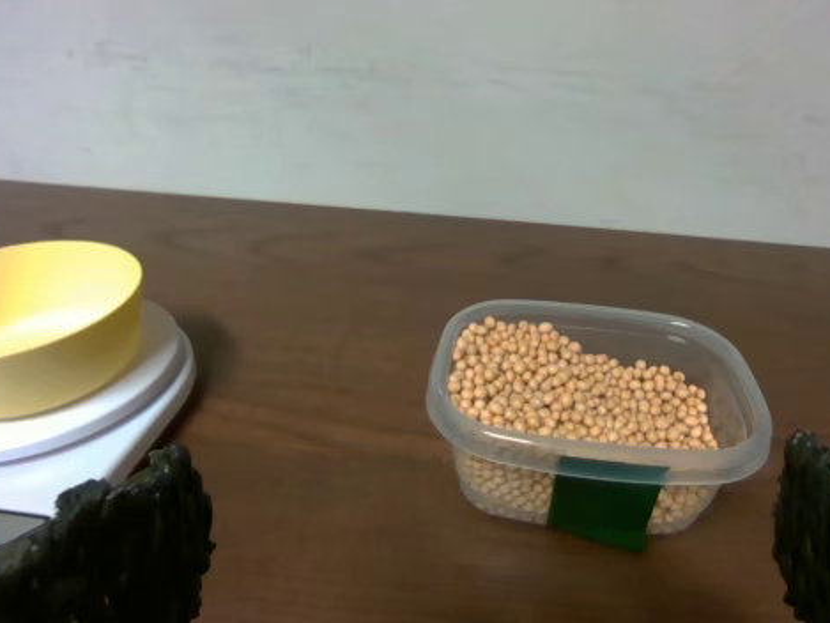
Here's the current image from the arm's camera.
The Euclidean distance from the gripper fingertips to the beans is 0.21 meters.
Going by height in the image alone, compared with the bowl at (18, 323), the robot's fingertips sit lower.
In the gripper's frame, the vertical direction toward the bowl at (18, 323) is down.
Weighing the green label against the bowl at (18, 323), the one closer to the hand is the green label.
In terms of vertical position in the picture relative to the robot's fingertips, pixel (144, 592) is further down.
